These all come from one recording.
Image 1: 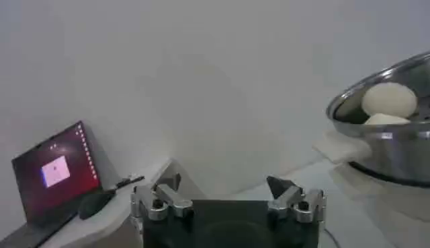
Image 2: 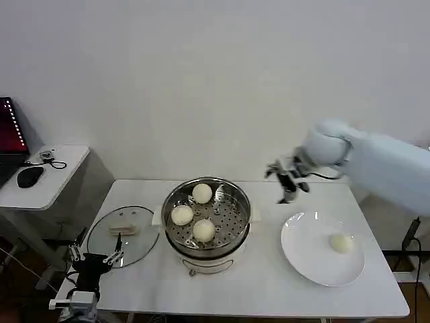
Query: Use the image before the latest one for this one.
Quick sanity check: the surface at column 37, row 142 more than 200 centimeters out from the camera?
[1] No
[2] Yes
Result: [1] No
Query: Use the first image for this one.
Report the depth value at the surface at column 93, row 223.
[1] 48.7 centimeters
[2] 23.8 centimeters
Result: [1] 48.7 centimeters
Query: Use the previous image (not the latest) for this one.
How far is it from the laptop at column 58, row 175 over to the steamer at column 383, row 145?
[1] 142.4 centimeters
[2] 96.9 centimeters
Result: [2] 96.9 centimeters
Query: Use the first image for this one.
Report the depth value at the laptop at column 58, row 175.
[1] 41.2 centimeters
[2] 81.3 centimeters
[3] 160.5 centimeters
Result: [2] 81.3 centimeters
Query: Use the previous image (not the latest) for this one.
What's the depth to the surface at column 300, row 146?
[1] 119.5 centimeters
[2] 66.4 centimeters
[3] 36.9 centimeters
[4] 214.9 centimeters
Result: [2] 66.4 centimeters
